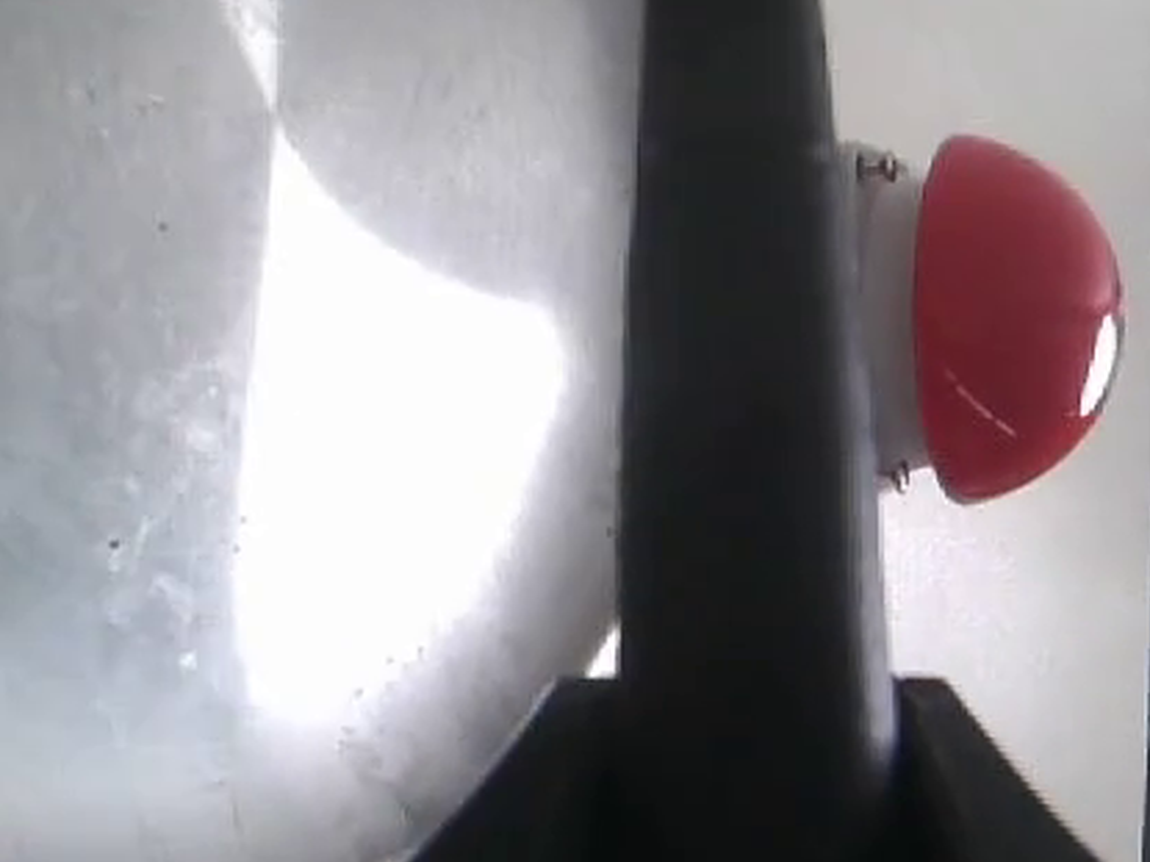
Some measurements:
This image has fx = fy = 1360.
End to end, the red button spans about 0.078 m.
